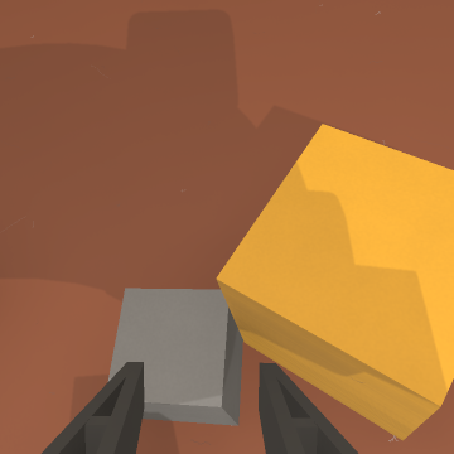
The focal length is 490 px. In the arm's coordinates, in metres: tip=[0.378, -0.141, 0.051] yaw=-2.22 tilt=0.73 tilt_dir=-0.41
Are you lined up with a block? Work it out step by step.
Block: at (182, 353)
Going straight down, the gripper lands at: (239, 426)
Offset right in the picture ≈ -0.010 m
Offset up in the picture ≈ 0.014 m
Picture right, in the arm's axes = (cos(yaw), sin(yaw)) = (cos(-2.22), sin(-2.22)) = (-0.605, -0.797)
Picture up, in the arm's axes = (-sin(yaw), cos(yaw)) = (0.797, -0.605)
Move = offset right × picture right + offset up × picture up = -0.010 × (-0.605, -0.797) + 0.014 × (0.797, -0.605) = (0.017, 0.000) m
Goal = tip + move = (0.378, -0.141) + (0.017, 0.000) = (0.395, -0.141) m
Distance to move = √(0.017² + 0.000²) = 0.017 m
Lined up (within 0.02 m)? 0.017 < 0.02, so yes
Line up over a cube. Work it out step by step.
Cube: at (372, 274)
Going straight down, the gripper lands at: (239, 426)
Offset right in the picture ≈ 0.037 m
Offset up in the picture ≈ 0.023 m
Picture right, in the arm's axes = (cos(yaw), sin(yaw)) = (cos(-2.22), sin(-2.22)) = (-0.605, -0.797)
Picture up, in the arm's axes = (-sin(yaw), cos(yaw)) = (0.797, -0.605)
Move = offset right × picture right + offset up × picture up = 0.037 × (-0.605, -0.797) + 0.023 × (0.797, -0.605) = (-0.004, -0.043) m
Goal = tip + move = (0.378, -0.141) + (-0.004, -0.043) = (0.374, -0.184) m
Distance to move = √((-0.004)² + (-0.043)²) = 0.043 m
Already lined up (within 0.02 m)? 0.043 ≥ 0.02, so no
